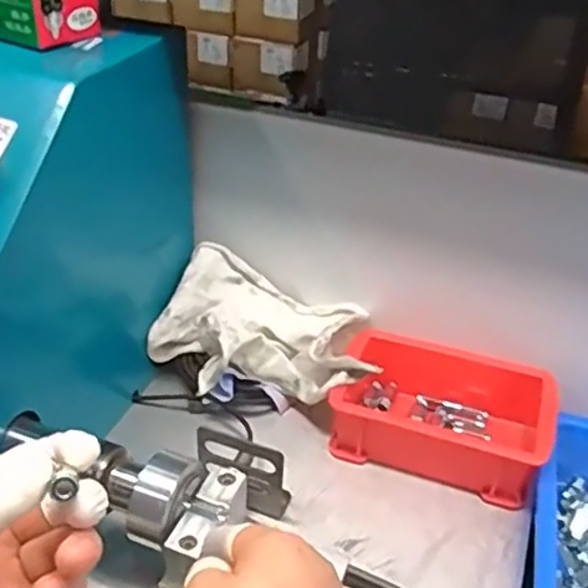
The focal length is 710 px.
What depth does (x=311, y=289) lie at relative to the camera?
1.922 feet

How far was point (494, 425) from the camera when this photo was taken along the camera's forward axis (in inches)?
21.50

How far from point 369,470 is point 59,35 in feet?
1.161

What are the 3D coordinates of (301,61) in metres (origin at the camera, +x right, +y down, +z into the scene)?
(0.021, -0.692, 2.180)

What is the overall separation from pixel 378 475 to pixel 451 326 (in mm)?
136

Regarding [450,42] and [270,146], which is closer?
[270,146]

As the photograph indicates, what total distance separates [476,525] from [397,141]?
26.9 cm

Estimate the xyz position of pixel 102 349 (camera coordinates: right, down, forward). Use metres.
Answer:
(-0.158, 0.046, 0.581)

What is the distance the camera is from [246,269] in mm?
589

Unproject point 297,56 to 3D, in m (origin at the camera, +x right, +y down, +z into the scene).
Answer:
(0.010, -0.700, 2.157)

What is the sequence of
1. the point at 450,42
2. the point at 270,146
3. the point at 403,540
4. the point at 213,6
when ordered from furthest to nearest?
the point at 450,42, the point at 213,6, the point at 270,146, the point at 403,540

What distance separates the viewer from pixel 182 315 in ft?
1.838

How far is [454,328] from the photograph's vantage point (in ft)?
1.852

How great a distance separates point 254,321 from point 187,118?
0.536 ft

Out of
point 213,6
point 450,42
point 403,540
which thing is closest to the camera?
point 403,540

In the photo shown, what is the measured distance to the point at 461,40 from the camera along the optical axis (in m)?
2.512

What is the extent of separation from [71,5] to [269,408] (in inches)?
12.27

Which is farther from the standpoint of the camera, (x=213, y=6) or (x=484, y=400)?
(x=213, y=6)

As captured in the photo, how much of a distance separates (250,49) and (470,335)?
5.926ft

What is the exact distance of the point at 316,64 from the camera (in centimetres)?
216.4

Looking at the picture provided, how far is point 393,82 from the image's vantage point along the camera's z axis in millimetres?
2280

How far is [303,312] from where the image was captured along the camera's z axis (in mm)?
589

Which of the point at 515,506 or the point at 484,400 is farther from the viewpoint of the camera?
the point at 484,400
